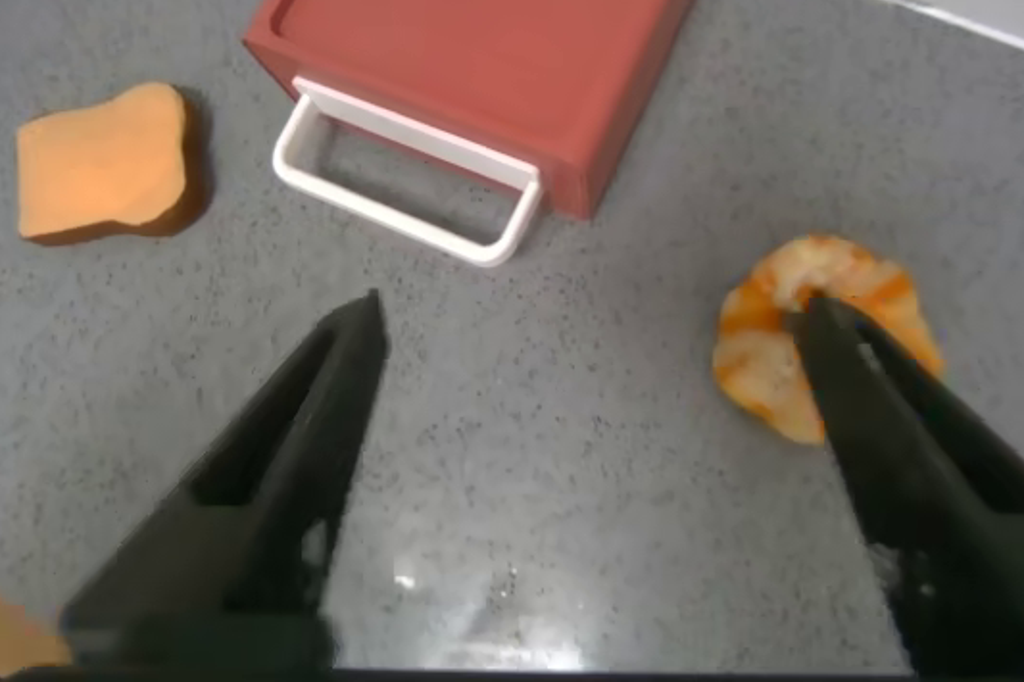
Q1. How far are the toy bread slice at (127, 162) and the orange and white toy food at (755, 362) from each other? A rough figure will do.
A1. About 39cm.

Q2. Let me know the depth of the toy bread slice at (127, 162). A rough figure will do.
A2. Estimated at 38cm.

